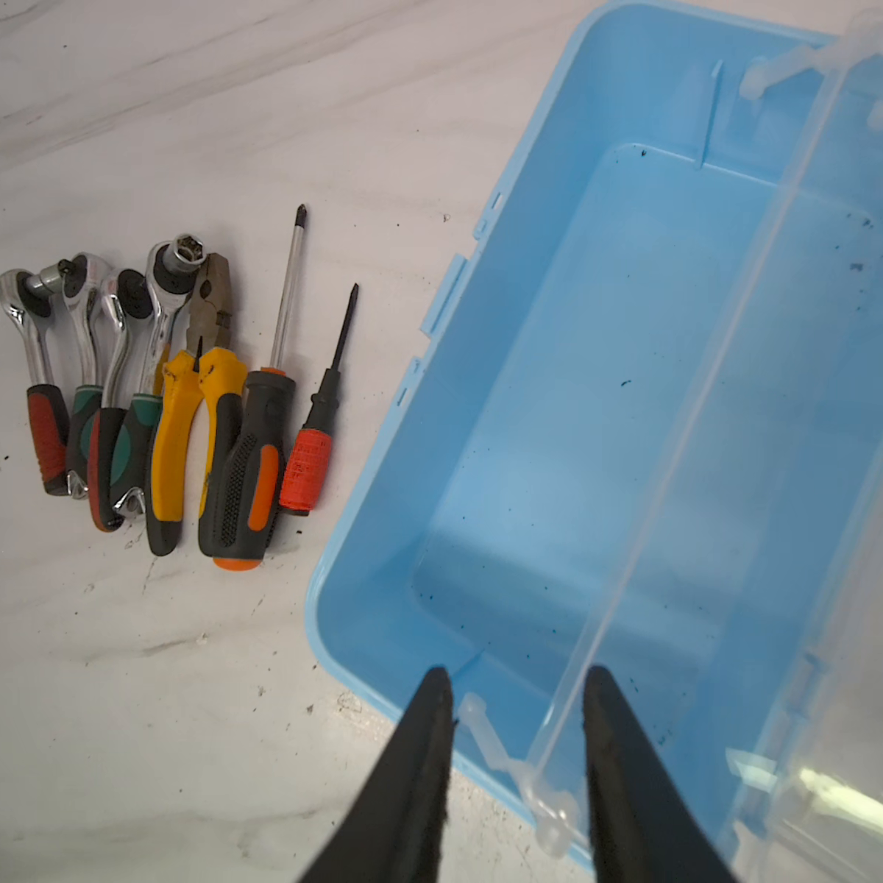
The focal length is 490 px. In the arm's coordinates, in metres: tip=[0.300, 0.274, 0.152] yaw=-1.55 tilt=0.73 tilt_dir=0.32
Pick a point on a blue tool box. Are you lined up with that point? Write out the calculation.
Blue tool box: pixel (375, 473)
Going straight down, the gripper lands at: (584, 607)
Gap right in the image ~ -0.069 m
Gap up in the image ~ 0.051 m
Image right, in the arm's axes = (cos(yaw), sin(yaw)) = (cos(-1.55), sin(-1.55)) = (0.021, -1.000)
Image up, in the arm's axes = (-sin(yaw), cos(yaw)) = (1.000, 0.021)
Move = gap right * image right + gap up * image up = -0.069 * (0.021, -1.000) + 0.051 * (1.000, 0.021) = (0.050, 0.070) m
New position = tip + move = (0.300, 0.274) + (0.050, 0.070) = (0.350, 0.344) m
Length of the move = sqrt(0.050**2 + 0.070**2) = 0.086 m
Lined up (within 0.02 m)? 0.086 >= 0.02, so no
